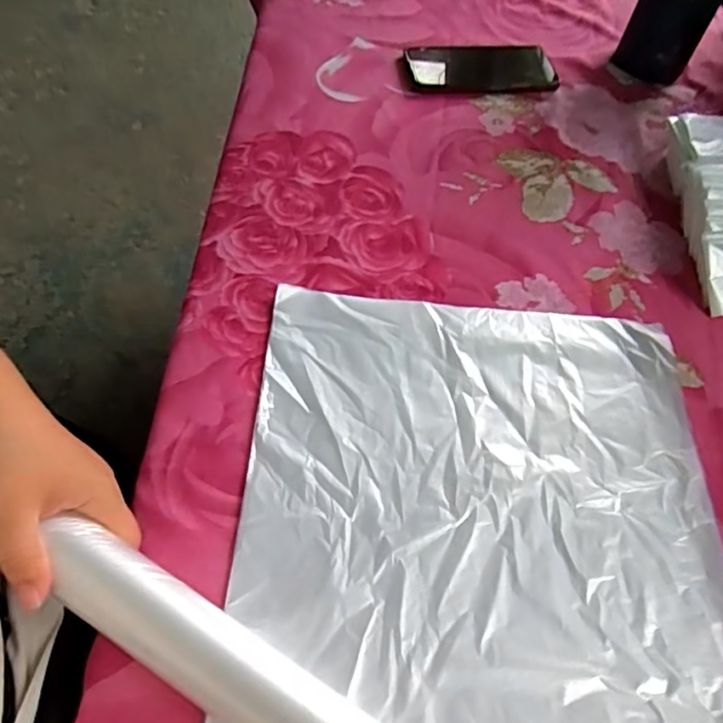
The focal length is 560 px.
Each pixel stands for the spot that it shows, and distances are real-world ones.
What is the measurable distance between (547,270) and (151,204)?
3.424ft

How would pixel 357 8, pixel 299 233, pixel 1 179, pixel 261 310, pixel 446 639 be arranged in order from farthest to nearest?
pixel 1 179 > pixel 357 8 > pixel 299 233 > pixel 261 310 > pixel 446 639

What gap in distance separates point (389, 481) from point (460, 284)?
18.0 cm

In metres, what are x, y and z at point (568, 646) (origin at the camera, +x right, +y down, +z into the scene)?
(0.120, 0.165, 0.325)

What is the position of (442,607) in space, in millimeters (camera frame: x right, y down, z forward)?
(48, 145, 330)

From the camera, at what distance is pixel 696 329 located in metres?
0.450

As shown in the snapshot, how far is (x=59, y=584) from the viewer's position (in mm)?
289

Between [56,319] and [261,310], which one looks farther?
[56,319]

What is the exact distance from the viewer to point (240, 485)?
363mm

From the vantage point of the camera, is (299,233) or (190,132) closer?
(299,233)

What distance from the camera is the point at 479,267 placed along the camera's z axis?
0.471 metres

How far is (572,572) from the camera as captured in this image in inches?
13.70

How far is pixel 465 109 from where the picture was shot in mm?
570

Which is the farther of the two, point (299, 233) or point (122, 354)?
point (122, 354)

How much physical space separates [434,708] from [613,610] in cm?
12.3

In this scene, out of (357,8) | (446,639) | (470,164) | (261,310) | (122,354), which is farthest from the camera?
(122,354)

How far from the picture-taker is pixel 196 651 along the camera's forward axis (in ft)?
0.905

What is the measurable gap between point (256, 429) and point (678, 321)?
344 mm

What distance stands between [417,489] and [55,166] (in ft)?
4.156

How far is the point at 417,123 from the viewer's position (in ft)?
1.825

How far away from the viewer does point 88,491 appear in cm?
30.8

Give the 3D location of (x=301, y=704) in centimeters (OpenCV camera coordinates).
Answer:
(-2.9, 16.5, 27.0)

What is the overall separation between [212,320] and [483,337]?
20.8 centimetres
